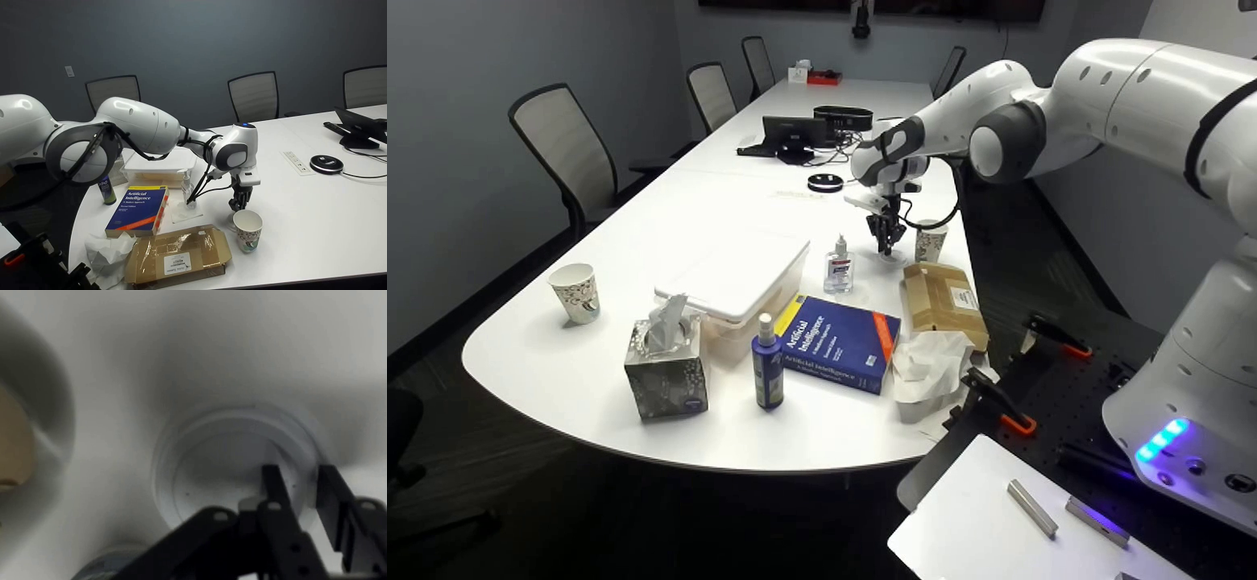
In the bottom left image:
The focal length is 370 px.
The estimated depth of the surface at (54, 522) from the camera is 8.2 inches.
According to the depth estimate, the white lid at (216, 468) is 6.5 inches from the camera.
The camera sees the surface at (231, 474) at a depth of 6.5 inches.
